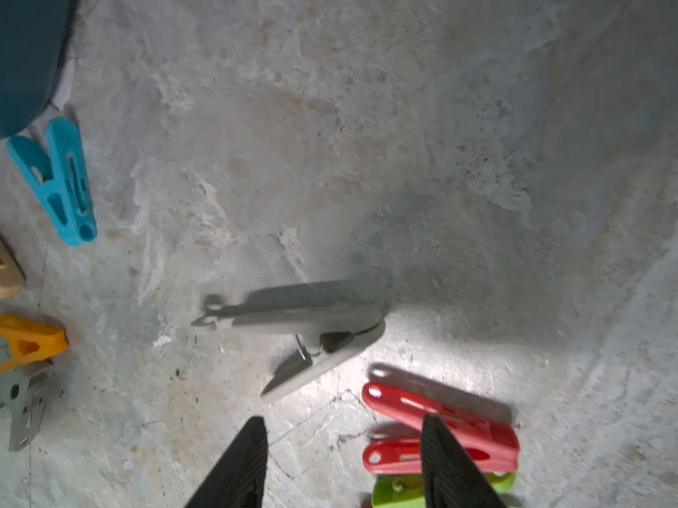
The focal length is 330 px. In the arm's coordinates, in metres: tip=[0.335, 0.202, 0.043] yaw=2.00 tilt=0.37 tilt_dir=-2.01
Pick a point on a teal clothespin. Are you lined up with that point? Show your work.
Teal clothespin: at (56, 173)
Where the gripper would land: (358, 366)
Gap right in the picture ≈ -0.125 m
Gap up in the picture ≈ 0.070 m
Picture right, in the arm's axes = (cos(yaw), sin(yaw)) = (cos(2.00), sin(2.00)) = (-0.416, 0.909)
Picture up, in the arm's axes = (-sin(yaw), cos(yaw)) = (-0.909, -0.416)
Move = gap right × picture right + gap up × picture up = -0.125 × (-0.416, 0.909) + 0.070 × (-0.909, -0.416) = (-0.012, -0.143) m
Goal = tip + move = (0.335, 0.202) + (-0.012, -0.143) = (0.323, 0.059) m
Distance to move = √((-0.012)² + (-0.143)²) = 0.144 m
Lined up (within 0.02 m)? 0.144 ≥ 0.02, so no
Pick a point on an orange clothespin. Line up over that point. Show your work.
Orange clothespin: at (37, 342)
Where the gripper would land: (358, 366)
Gap right in the picture ≈ -0.157 m
Gap up in the picture ≈ -0.005 m (measured in the arm's xy plane; from this camera angle, the point appears above the landing spot)
Picture right, in the arm's axes = (cos(yaw), sin(yaw)) = (cos(2.00), sin(2.00)) = (-0.416, 0.909)
Picture up, in the arm's axes = (-sin(yaw), cos(yaw)) = (-0.909, -0.416)
Move = gap right × picture right + gap up × picture up = -0.157 × (-0.416, 0.909) + (-0.005) × (-0.909, -0.416) = (0.070, -0.141) m
Goal = tip + move = (0.335, 0.202) + (0.070, -0.141) = (0.405, 0.061) m
Distance to move = √(0.070² + (-0.141)²) = 0.157 m
Lined up to begin with (within 0.02 m)? 0.157 ≥ 0.02, so no
